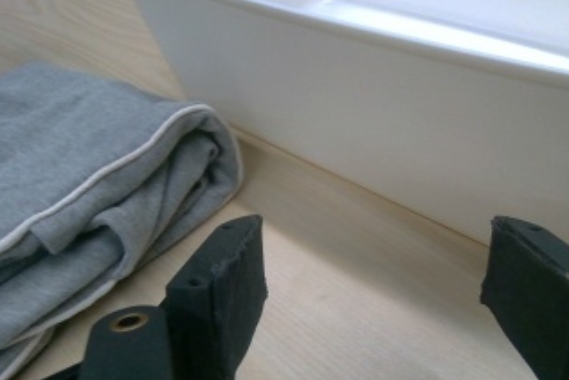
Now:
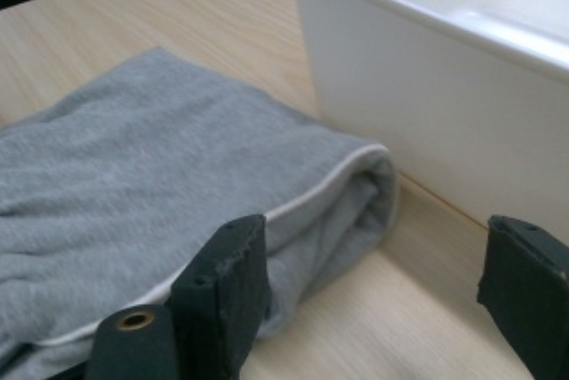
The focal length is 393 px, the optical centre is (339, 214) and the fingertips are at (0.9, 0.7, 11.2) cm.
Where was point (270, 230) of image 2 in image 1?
[107, 183]
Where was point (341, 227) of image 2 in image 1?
[187, 181]
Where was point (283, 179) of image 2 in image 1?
[122, 143]
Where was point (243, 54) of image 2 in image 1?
[123, 59]
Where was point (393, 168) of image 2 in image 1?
[224, 125]
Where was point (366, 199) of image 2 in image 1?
[206, 154]
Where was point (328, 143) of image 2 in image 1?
[162, 110]
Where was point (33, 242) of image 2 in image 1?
out of view
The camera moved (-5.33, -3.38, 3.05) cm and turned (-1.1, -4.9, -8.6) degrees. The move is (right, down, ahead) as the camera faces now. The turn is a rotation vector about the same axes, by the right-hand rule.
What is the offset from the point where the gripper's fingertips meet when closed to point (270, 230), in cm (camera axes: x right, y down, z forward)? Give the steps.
In image 1: (107, 183)
Lens distortion: small
Corrected for the turn = (107, 183) rotated by (1.1, 4.9, 8.6) degrees = (157, 146)
Disparity in x = 157 − 270 = -113 px
Pixels from centre = 157 − 339 = -182 px
Depth = (focal length × move right − pixels from centre × move ahead) / disparity = (393 × (-5.33) − (-182) × 3.05) / (-113) = (-2094.69 − (-555.1)) / (-113) = -1539.59 / (-113) = 13.6 cm
Right of the camera = (x − centre x) × depth / focal length = (270 − 339) × 13.6 / 393 = -2.4 cm
Down from the camera = (y − centre y) × depth / focal length = (230 − 214) × 13.6 / 393 = 0.6 cm
From the fingertips = (right, down, depth) − fingertips = (-2.4, 0.6, 13.6) − (0.9, 0.7, 11.2) = (-3.3, -0.1, 2.4) cm
Would closing now pinch that exact spot? no
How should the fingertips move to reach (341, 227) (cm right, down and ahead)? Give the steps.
In image 1: (187, 181)
Lens distortion: small
Corrected for the turn = (187, 181) rotated by (1.1, 4.9, 8.6) degrees = (231, 155)
Disparity in x = 231 − 341 = -110 px
Pixels from centre = 231 − 339 = -108 px
Depth = (focal length × move right − pixels from centre × move ahead) / disparity = (393 × (-5.33) − (-108) × 3.05) / (-110) = (-2094.69 − (-329.4)) / (-110) = -1765.29 / (-110) = 16.0 cm
Right of the camera = (x − centre x) × depth / focal length = (341 − 339) × 16.0 / 393 = 0.1 cm
Down from the camera = (y − centre y) × depth / focal length = (227 − 214) × 16.0 / 393 = 0.5 cm
From the fingertips = (right, down, depth) − fingertips = (0.1, 0.5, 16.0) − (0.9, 0.7, 11.2) = (-0.8, -0.2, 4.8) cm
Would closing now pinch that exact spot? no
